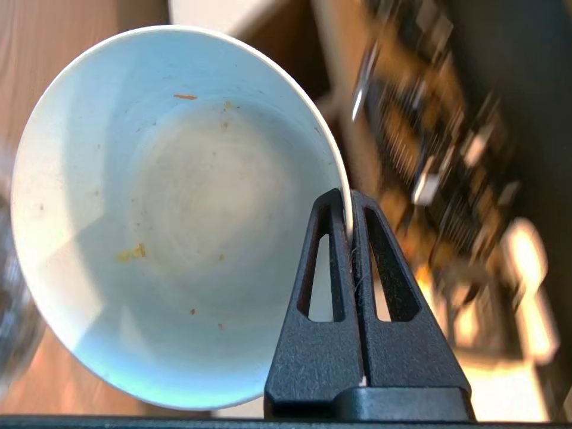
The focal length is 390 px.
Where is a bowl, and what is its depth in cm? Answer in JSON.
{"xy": [179, 161], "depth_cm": 17.4}
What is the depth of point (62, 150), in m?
0.15
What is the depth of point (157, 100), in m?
0.15
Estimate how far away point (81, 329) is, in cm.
14.4
